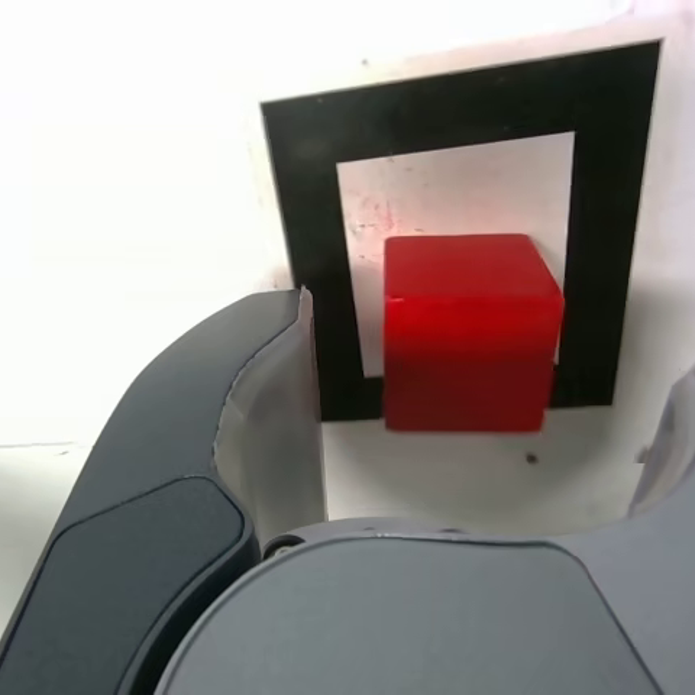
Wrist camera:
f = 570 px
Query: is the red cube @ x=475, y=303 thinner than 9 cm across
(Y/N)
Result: Y
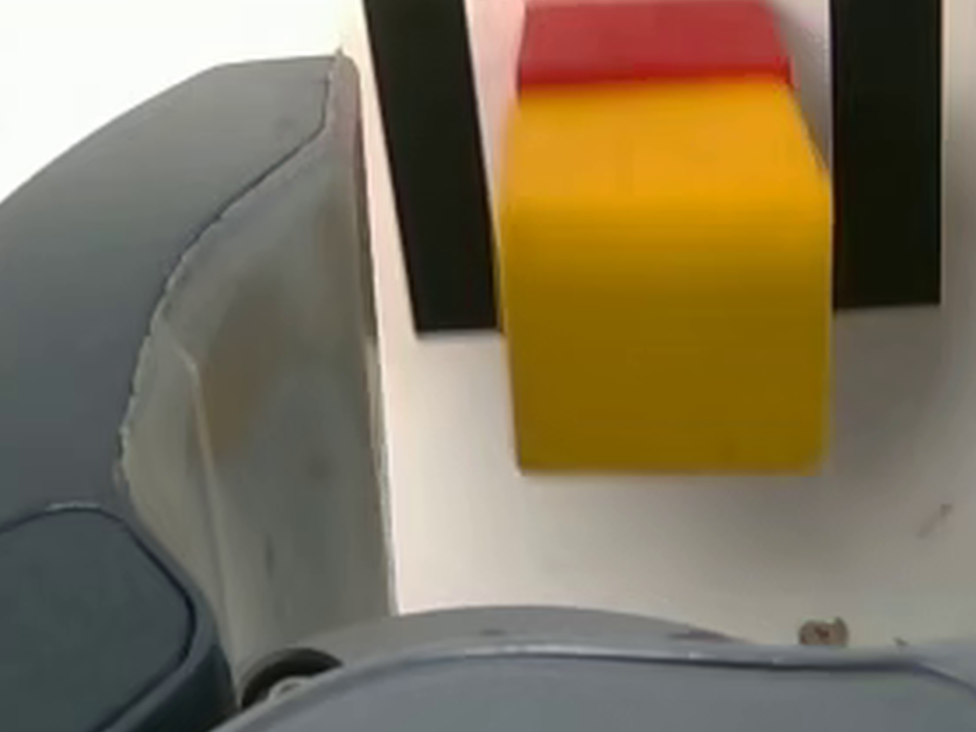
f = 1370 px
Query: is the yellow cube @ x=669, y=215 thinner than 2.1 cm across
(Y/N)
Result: N
